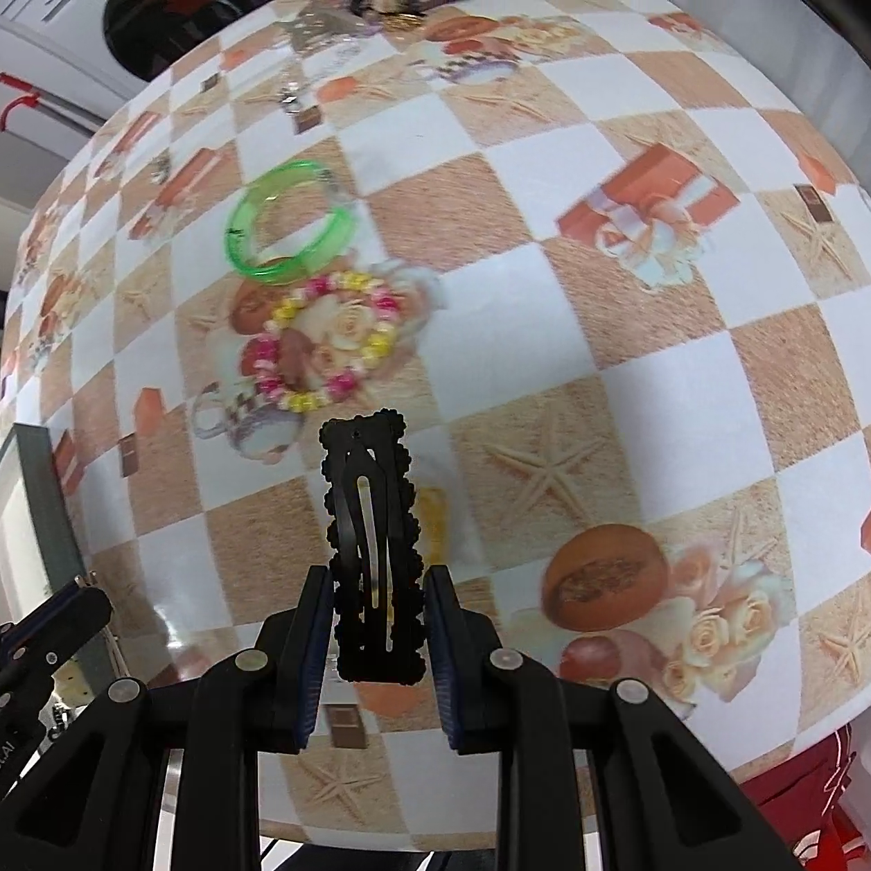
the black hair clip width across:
0.023m
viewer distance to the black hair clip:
0.123m
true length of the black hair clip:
0.079m
